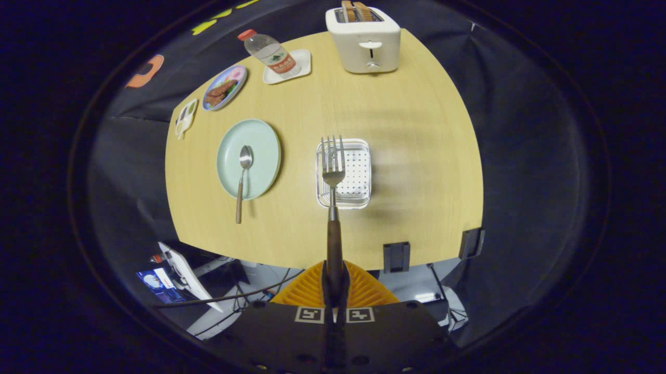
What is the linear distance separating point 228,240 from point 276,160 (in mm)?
321

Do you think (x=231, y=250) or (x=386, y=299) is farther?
(x=231, y=250)

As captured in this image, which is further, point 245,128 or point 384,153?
point 245,128

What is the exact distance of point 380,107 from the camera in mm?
287

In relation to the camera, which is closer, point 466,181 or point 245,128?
point 466,181

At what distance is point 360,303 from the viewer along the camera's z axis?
0.243ft

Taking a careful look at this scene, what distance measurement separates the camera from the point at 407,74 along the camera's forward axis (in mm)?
264

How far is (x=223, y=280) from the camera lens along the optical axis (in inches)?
43.79

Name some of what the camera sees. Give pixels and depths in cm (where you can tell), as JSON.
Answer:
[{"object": "wire cutlery holder", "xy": [344, 173]}, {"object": "wooden table", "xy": [406, 156], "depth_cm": 28.6}, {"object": "pale green plate", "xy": [248, 159], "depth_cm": 34.2}]

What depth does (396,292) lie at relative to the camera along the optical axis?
3.161 ft

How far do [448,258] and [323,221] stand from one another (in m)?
0.303

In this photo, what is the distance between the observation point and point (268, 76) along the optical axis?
318 mm

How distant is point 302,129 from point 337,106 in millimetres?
92

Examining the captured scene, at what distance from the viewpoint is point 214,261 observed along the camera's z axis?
99.5cm

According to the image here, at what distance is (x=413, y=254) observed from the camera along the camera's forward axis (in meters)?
0.300

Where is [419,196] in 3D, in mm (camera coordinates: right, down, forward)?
(152, 14, 288)

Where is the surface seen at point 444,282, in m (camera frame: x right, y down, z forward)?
(0.749, 0.751, 0.811)

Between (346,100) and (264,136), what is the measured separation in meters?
0.198
